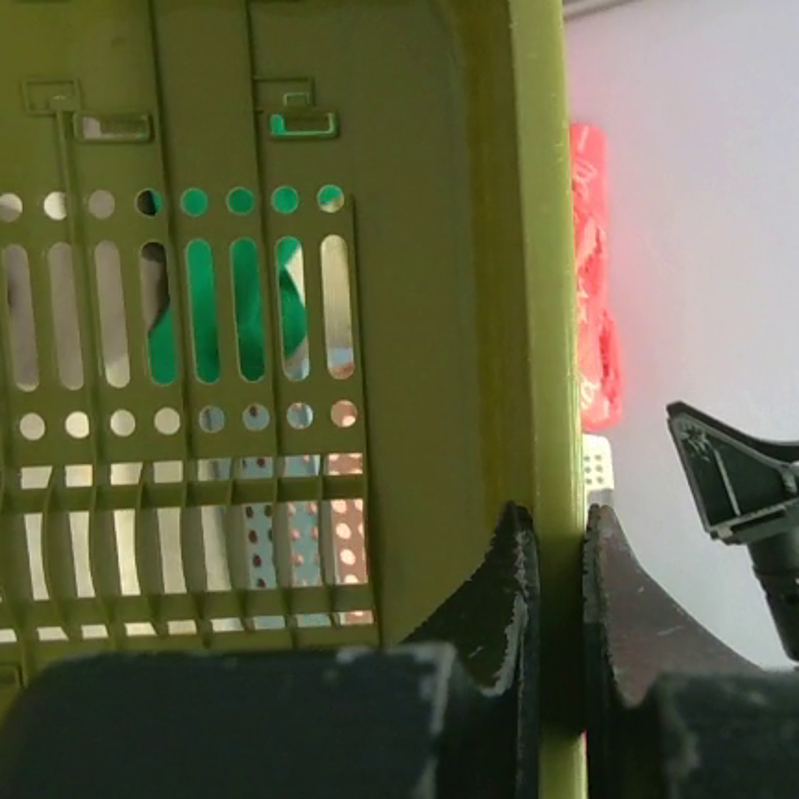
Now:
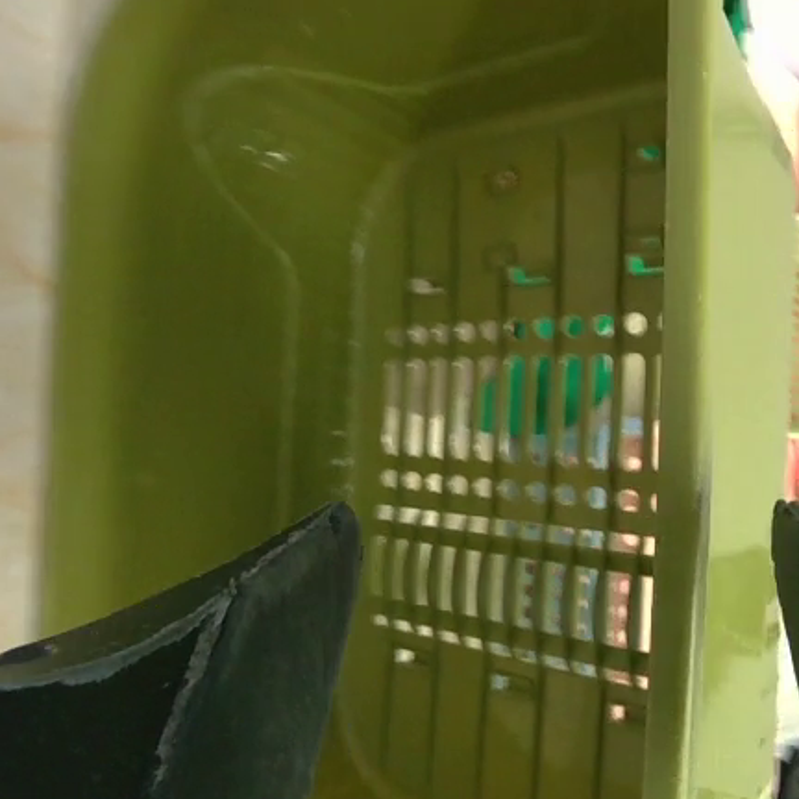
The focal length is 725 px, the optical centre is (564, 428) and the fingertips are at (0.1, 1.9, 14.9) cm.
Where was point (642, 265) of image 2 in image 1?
[284, 126]
